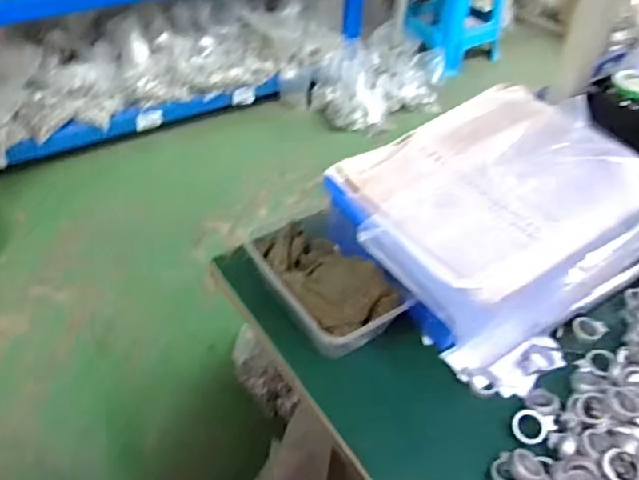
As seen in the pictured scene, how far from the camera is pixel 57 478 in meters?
1.133

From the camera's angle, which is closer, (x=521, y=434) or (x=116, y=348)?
(x=521, y=434)

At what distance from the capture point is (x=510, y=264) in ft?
1.666

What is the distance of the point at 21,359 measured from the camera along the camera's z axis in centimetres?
129.1

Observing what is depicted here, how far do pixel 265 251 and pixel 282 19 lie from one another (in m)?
1.712

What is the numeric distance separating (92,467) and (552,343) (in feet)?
3.208

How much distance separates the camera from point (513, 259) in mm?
512

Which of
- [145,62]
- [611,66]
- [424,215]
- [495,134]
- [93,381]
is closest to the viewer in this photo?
[424,215]

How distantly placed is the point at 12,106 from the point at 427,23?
186.4cm

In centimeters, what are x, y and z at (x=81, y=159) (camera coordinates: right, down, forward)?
(-85.7, -29.2, 193.9)

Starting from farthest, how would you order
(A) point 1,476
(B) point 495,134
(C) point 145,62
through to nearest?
(C) point 145,62 > (A) point 1,476 > (B) point 495,134

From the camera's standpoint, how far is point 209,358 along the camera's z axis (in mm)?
1366

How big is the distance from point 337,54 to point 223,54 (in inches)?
16.99

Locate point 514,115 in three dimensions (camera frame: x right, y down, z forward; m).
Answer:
(0.219, -0.142, 0.633)

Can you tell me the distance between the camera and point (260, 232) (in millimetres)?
566

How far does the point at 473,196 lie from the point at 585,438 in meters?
0.230

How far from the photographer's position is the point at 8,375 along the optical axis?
4.104 ft

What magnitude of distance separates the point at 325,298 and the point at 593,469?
24.1 cm

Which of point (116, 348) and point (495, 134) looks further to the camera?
point (116, 348)

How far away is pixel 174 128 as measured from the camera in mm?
2123

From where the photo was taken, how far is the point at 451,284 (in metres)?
0.484

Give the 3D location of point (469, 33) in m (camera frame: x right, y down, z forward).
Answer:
(0.642, -0.898, 2.380)

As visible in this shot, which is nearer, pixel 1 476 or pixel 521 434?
pixel 521 434
